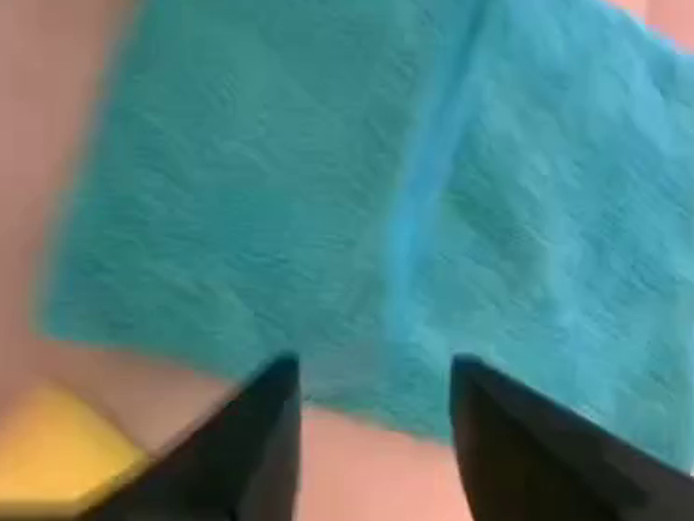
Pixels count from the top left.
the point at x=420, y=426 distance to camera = 17.7 cm
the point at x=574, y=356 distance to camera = 20.3 cm
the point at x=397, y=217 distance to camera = 16.7 cm
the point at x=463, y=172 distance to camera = 17.6 cm
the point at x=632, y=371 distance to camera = 22.0 cm
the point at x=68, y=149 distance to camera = 13.4 cm
